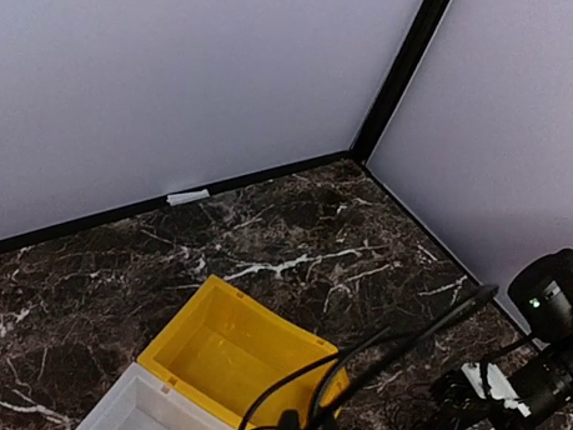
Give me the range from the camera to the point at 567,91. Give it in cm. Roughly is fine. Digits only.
51
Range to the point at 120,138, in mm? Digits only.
477
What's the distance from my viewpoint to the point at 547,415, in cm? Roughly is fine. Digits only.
31
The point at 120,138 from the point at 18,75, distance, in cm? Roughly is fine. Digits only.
16
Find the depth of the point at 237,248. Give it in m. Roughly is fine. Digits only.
0.55
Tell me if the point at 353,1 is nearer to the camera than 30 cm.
no
